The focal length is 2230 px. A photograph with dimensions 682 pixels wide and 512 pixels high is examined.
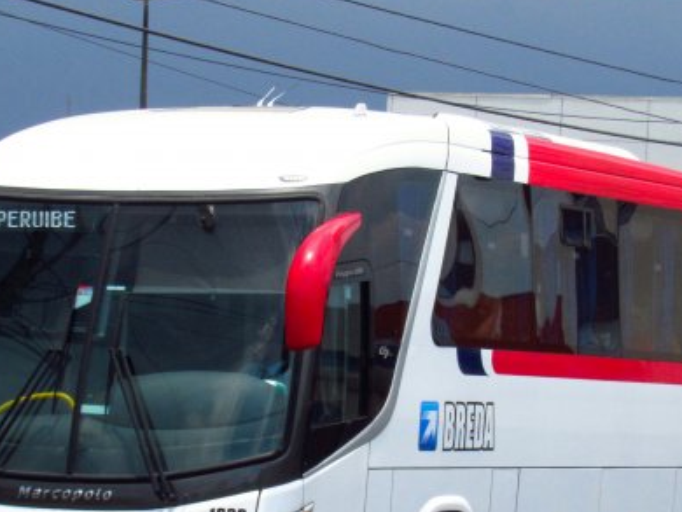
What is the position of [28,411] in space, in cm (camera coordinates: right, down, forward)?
(-174, 87, 1240)

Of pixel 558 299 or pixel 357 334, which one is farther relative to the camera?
pixel 558 299

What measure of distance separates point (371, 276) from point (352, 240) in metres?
0.31

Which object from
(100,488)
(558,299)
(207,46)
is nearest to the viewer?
(100,488)

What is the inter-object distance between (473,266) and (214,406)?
101 inches

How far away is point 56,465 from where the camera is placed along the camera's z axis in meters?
12.2

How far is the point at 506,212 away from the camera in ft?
48.0

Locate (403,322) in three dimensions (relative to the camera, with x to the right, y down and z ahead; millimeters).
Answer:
(368, 394, 13212)

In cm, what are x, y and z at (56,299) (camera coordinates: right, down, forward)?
(-161, 25, 1263)

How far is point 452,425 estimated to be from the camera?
13733mm

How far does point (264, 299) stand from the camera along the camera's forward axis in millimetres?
12397

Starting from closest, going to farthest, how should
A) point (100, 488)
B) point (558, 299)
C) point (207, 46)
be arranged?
1. point (100, 488)
2. point (558, 299)
3. point (207, 46)

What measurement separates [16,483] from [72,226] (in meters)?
1.55

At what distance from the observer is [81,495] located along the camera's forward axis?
39.7 ft

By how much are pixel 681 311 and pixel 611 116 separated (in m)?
45.2

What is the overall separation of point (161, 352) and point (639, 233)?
5.16m

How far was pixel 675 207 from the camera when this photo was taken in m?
16.9

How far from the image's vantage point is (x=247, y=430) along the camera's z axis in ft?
39.8

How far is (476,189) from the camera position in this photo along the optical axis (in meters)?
14.3

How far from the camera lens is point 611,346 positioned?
15.8 metres

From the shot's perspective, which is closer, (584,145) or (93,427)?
(93,427)

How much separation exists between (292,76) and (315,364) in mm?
17351

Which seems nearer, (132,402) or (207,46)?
(132,402)
